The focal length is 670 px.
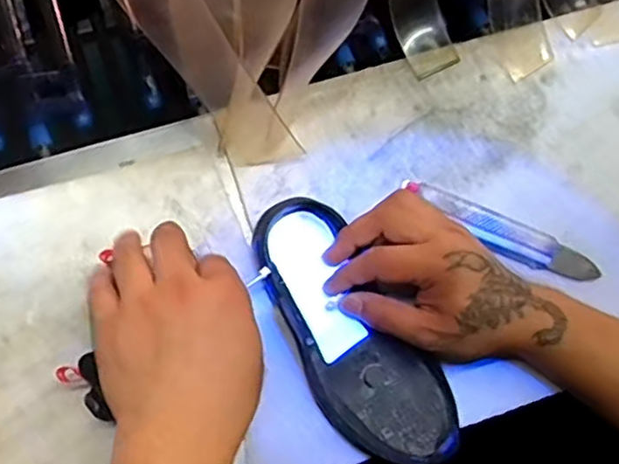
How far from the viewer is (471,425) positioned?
50.6 cm

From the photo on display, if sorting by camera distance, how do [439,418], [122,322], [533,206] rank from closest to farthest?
1. [122,322]
2. [439,418]
3. [533,206]

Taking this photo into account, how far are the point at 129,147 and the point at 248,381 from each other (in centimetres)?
25.3

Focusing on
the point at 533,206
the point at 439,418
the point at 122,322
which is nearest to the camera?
the point at 122,322

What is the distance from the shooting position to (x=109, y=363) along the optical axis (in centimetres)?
37.1

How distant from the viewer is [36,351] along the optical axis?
48.7cm

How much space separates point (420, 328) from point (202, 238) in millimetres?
180

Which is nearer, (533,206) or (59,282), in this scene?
(59,282)

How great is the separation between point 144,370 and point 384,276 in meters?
0.182

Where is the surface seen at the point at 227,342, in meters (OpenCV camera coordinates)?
(-0.046, 0.061, 0.373)

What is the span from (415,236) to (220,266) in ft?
0.470

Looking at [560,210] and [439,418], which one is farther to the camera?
[560,210]

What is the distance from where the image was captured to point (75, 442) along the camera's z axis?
46.8cm

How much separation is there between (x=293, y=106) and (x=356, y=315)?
0.183 metres

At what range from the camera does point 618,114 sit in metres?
0.588

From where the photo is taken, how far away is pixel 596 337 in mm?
462

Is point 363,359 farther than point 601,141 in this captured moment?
No

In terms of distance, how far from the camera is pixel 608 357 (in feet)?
1.499

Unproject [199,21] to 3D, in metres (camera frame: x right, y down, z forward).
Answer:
(-0.066, -0.127, 0.406)

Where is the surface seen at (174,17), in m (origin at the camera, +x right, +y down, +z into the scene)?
(-0.081, -0.129, 0.403)

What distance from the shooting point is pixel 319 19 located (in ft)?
1.440

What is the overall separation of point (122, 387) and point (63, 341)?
157 millimetres

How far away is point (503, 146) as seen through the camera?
56.6cm
